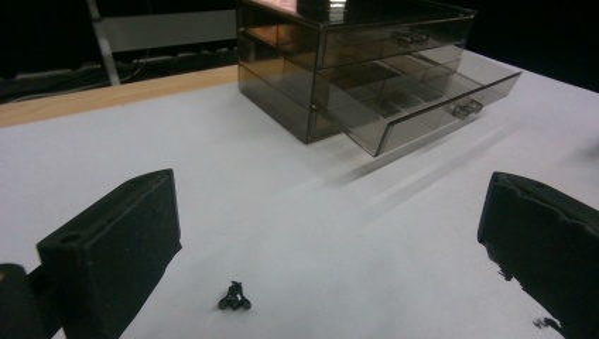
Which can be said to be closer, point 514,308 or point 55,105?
point 514,308

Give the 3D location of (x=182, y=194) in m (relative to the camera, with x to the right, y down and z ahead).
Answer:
(-0.086, 0.018, 0.226)

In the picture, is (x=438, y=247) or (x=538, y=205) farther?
(x=438, y=247)

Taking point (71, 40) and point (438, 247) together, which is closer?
point (438, 247)

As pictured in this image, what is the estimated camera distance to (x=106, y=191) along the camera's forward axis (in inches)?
8.69

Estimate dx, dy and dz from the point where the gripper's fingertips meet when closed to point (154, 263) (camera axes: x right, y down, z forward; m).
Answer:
(-0.046, 0.016, -0.037)

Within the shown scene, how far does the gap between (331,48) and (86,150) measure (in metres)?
0.219

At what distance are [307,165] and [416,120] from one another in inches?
3.72

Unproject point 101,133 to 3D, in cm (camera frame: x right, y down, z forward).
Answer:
(-18.0, -3.3, 27.6)

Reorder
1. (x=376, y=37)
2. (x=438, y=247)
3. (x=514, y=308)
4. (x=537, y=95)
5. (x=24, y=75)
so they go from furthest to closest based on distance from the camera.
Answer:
1. (x=24, y=75)
2. (x=537, y=95)
3. (x=376, y=37)
4. (x=438, y=247)
5. (x=514, y=308)

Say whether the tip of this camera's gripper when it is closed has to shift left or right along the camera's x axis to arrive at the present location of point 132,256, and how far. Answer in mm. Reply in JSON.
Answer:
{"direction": "left", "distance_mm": 47}

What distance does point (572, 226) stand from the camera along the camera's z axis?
0.062m

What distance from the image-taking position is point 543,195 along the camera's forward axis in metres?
0.071

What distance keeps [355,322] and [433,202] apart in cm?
12.4

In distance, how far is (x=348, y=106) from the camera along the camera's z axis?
238 millimetres

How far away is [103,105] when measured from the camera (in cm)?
34.1

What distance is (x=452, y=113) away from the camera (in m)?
0.268

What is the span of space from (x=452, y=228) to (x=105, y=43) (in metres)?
1.510

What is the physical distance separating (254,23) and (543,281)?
0.973 ft

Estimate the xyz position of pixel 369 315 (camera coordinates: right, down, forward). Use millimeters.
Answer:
(38, 80, 167)

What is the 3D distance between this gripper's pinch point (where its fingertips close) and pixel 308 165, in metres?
0.152

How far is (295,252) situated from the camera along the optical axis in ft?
0.642

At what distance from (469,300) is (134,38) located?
5.579 ft

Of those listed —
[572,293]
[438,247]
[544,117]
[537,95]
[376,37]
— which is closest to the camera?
[572,293]

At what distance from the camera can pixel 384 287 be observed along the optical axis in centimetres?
18.2

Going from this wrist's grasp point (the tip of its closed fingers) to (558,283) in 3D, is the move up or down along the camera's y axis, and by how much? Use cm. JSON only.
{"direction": "down", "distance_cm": 1.7}

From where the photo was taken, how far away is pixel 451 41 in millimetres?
342
